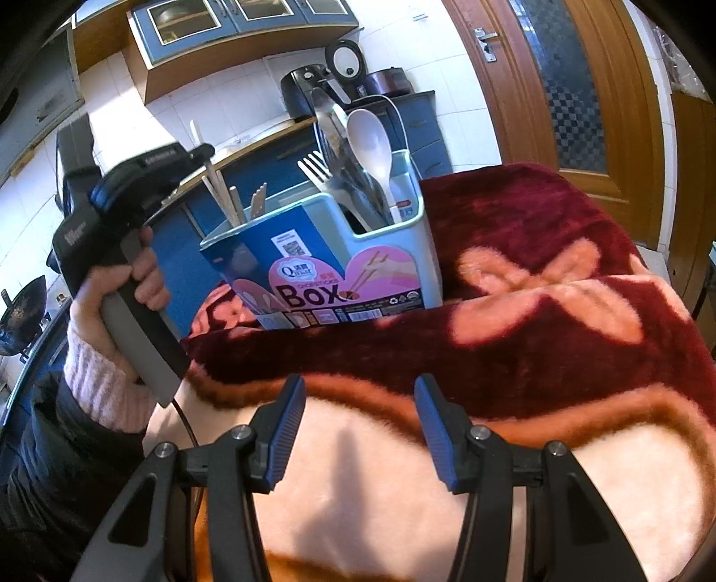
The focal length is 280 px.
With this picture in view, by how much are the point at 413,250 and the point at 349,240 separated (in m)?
0.044

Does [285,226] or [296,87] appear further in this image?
[296,87]

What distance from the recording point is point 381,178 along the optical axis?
18.3 centimetres

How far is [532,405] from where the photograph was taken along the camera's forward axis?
115mm

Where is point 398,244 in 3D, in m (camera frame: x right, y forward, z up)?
(0.026, 0.176, 0.043)

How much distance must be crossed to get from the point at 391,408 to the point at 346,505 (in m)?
0.062

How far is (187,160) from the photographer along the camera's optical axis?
0.168 m

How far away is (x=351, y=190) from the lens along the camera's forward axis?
0.206 metres

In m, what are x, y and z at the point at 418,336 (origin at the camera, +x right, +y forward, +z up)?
(0.041, 0.185, -0.018)

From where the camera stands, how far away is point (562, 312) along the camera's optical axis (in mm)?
143

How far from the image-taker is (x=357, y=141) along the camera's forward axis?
175 mm

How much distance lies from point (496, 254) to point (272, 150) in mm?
688

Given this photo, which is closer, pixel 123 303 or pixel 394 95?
pixel 123 303

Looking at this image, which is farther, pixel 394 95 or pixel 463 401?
pixel 394 95

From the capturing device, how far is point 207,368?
0.846 feet

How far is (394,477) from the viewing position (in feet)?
0.391

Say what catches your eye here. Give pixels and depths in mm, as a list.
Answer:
- plastic utensil box (358, 251): 178 mm

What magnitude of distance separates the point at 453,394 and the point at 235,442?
0.116 m
